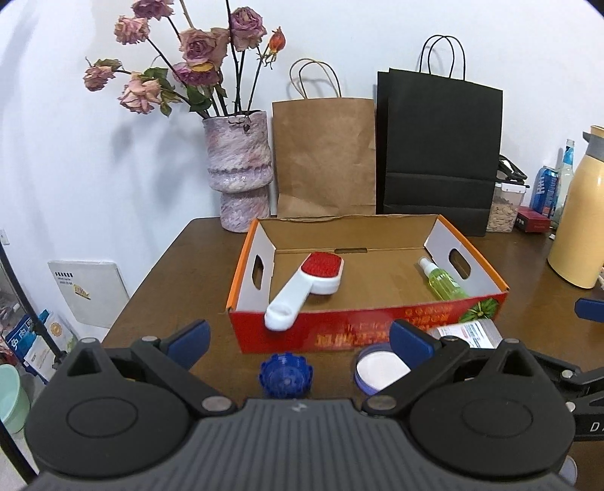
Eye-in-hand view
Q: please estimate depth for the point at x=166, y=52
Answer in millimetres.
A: Its depth is about 468 millimetres.
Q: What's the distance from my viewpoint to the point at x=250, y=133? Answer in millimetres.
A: It's roughly 472 millimetres from the lens.
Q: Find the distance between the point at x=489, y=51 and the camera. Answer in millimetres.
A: I'd say 419 millimetres.
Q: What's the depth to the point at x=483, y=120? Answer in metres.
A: Somewhere near 0.420 metres.
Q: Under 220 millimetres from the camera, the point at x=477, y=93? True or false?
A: false
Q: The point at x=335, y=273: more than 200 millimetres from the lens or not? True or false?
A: true
